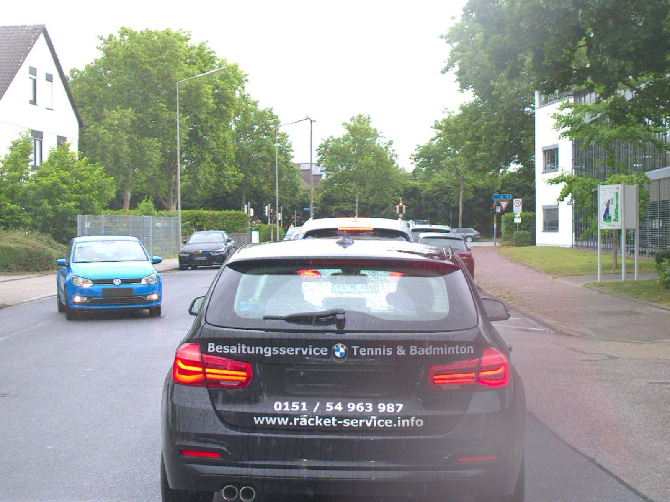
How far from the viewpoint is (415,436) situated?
6185mm

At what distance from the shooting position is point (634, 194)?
3498cm

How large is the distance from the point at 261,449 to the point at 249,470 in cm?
11

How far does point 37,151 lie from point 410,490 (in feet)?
160

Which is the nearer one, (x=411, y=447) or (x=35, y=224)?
(x=411, y=447)

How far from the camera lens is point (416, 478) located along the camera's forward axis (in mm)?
6136

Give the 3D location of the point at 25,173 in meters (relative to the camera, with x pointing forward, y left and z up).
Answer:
(51.46, 11.14, 2.77)

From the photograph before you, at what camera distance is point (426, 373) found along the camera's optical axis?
613cm

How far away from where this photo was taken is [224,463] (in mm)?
6246

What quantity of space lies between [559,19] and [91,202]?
30.0m

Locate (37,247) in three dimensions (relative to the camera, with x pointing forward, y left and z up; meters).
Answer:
(44.98, 9.35, 0.12)

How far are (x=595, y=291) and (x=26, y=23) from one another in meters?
35.8

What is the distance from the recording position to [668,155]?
164 ft

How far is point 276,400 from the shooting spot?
6276 millimetres

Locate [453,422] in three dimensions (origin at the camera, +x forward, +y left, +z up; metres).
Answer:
(6.21, -0.51, -0.74)

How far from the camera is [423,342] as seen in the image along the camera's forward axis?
6291 millimetres

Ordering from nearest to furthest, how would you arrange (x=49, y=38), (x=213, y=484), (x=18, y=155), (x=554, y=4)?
(x=213, y=484), (x=554, y=4), (x=18, y=155), (x=49, y=38)

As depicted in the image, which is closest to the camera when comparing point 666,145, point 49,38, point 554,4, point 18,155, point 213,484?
point 213,484

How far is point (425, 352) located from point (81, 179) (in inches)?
1862

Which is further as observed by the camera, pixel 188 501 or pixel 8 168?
pixel 8 168

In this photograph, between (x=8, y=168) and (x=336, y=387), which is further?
(x=8, y=168)

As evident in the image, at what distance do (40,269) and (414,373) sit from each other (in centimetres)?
4002

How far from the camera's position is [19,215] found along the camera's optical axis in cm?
5131
